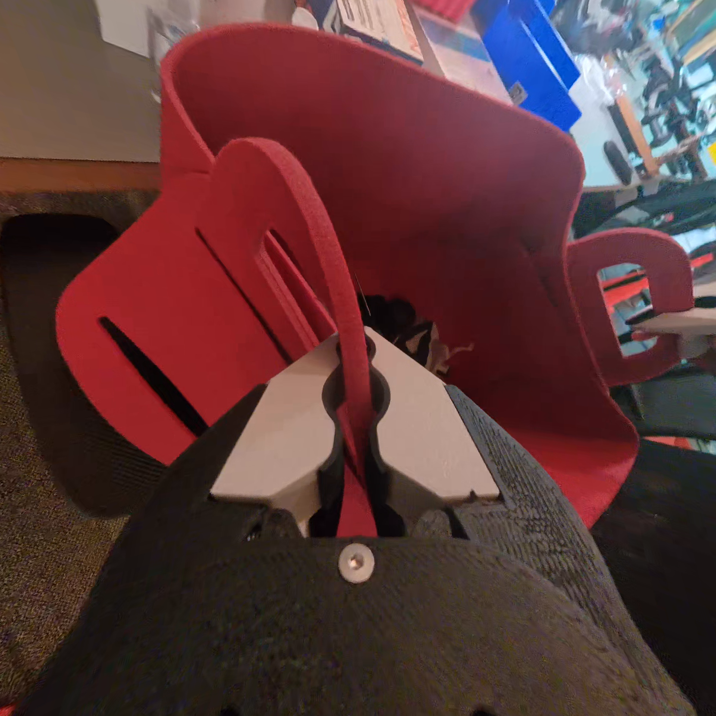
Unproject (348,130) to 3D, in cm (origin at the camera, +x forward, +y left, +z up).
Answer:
(20.1, 0.6, 15.2)

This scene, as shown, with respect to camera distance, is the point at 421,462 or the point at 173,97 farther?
the point at 173,97

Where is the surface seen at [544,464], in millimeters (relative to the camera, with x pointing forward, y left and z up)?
(296, -184, -105)

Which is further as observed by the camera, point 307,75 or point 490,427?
point 307,75

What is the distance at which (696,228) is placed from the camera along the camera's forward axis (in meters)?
1.775

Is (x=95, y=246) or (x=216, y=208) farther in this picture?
(x=95, y=246)

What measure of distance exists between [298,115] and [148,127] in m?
0.134

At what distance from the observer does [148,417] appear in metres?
0.190

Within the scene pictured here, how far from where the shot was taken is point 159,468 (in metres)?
0.233

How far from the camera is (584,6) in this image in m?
1.097

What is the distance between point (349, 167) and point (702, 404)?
1.337 m

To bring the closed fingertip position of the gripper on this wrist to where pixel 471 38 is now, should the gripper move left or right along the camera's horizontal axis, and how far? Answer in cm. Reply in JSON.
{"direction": "right", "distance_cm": 22.7}

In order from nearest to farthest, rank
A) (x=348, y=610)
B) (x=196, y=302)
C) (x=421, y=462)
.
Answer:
(x=348, y=610)
(x=421, y=462)
(x=196, y=302)

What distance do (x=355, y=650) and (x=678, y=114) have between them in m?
2.731

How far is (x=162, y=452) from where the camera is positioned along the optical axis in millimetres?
197

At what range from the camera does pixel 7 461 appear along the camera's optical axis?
2.157ft

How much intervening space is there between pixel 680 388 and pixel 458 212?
1.247 metres

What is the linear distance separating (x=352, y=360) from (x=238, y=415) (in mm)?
39

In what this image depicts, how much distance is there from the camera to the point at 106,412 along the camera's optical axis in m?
0.186

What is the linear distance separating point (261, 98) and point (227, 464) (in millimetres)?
190

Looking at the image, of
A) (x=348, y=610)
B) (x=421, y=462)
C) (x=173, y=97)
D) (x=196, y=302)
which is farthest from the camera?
(x=196, y=302)

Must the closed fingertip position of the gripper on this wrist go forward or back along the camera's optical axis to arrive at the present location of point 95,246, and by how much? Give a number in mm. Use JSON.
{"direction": "forward", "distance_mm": 96}

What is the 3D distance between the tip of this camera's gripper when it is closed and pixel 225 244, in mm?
71

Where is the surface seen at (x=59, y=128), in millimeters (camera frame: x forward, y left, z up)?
(195, 194, 149)

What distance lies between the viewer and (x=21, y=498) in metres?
0.656

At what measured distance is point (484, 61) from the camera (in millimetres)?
608

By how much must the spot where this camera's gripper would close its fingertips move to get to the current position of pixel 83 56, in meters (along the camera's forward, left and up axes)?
(0.060, 0.194, 0.199)
